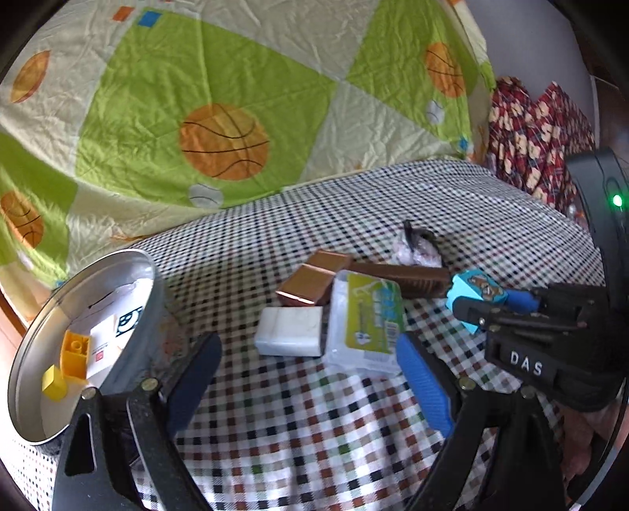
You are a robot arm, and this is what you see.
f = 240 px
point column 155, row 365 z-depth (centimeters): 13.6
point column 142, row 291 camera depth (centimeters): 25.6
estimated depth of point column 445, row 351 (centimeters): 15.0
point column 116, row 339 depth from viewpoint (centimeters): 16.1
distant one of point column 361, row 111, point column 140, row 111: point column 361, row 111
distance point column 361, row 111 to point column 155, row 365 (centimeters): 52.1
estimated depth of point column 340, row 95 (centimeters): 37.4
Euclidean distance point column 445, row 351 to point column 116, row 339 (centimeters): 27.6
